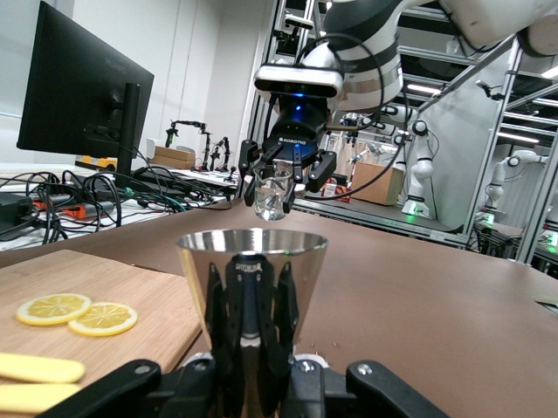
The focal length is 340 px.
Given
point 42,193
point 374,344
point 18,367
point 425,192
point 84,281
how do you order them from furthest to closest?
point 425,192, point 42,193, point 374,344, point 84,281, point 18,367

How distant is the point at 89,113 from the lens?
0.925 m

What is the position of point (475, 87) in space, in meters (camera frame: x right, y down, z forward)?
(1.356, -0.838, 2.312)

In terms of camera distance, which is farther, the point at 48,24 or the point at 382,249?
the point at 382,249

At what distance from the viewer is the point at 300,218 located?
1277 mm

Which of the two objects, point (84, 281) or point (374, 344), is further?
point (374, 344)

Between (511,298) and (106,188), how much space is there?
101.6 centimetres

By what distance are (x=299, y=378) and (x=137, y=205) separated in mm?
953

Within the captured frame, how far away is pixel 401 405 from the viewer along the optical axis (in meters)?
0.095

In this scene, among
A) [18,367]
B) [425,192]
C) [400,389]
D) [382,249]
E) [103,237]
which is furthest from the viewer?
[425,192]

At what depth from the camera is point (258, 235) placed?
0.487 ft

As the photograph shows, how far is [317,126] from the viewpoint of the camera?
1.510 ft

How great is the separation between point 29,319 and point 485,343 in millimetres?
567

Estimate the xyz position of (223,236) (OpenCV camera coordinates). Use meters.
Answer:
(-0.023, 0.011, 0.139)

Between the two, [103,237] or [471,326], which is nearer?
[471,326]

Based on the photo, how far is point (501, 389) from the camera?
374mm

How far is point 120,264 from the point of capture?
461mm

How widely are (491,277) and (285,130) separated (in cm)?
82.7

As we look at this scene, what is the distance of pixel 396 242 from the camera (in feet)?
3.943

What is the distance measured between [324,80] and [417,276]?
0.557m

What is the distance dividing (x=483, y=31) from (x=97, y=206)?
29.19 inches

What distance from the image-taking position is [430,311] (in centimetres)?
57.6

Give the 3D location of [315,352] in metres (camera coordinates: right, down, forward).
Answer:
(0.041, 0.160, 0.372)
